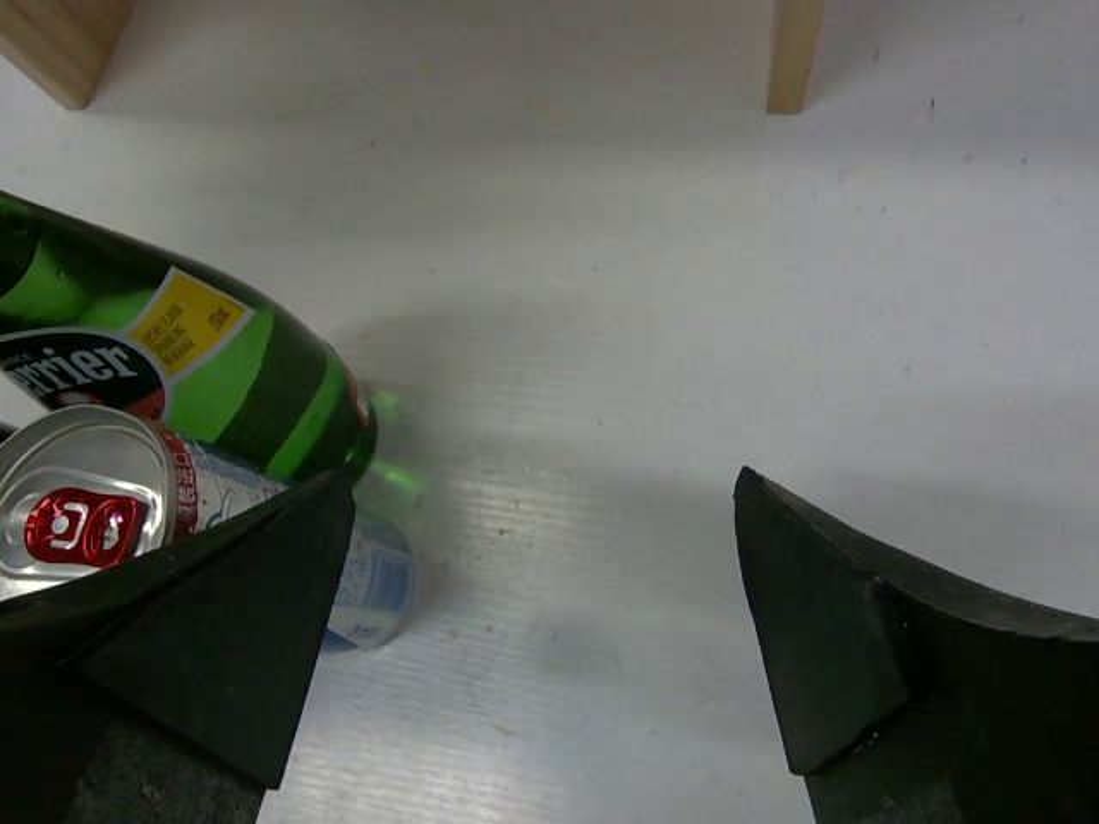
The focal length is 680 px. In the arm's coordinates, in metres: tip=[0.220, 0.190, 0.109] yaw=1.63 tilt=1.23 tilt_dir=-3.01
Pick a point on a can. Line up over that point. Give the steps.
Can: pixel (100, 484)
Going straight down, the gripper lands at: (607, 556)
Offset right in the image ~ -0.087 m
Offset up in the image ~ -0.002 m
Image right, in the arm's axes = (cos(yaw), sin(yaw)) = (cos(1.63), sin(1.63)) = (-0.059, 0.998)
Image up, in the arm's axes = (-sin(yaw), cos(yaw)) = (-0.998, -0.059)
Move = offset right * image right + offset up * image up = -0.087 * (-0.059, 0.998) + (-0.002) * (-0.998, -0.059) = (0.007, -0.087) m
New position = tip + move = (0.220, 0.190) + (0.007, -0.087) = (0.227, 0.103) m
Distance to move = sqrt(0.007**2 + (-0.087)**2) = 0.087 m
Already lined up (within 0.02 m)? 0.087 >= 0.02, so no
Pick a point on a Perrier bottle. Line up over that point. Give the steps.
Perrier bottle: pixel (115, 321)
Going straight down, the gripper lands at: (607, 556)
Offset right in the image ~ -0.101 m
Offset up in the image ~ 0.040 m
Image right, in the arm's axes = (cos(yaw), sin(yaw)) = (cos(1.63), sin(1.63)) = (-0.059, 0.998)
Image up, in the arm's axes = (-sin(yaw), cos(yaw)) = (-0.998, -0.059)
Move = offset right * image right + offset up * image up = -0.101 * (-0.059, 0.998) + 0.040 * (-0.998, -0.059) = (-0.034, -0.103) m
New position = tip + move = (0.220, 0.190) + (-0.034, -0.103) = (0.186, 0.087) m
Distance to move = sqrt((-0.034)**2 + (-0.103)**2) = 0.108 m
Already lined up (within 0.02 m)? 0.108 >= 0.02, so no
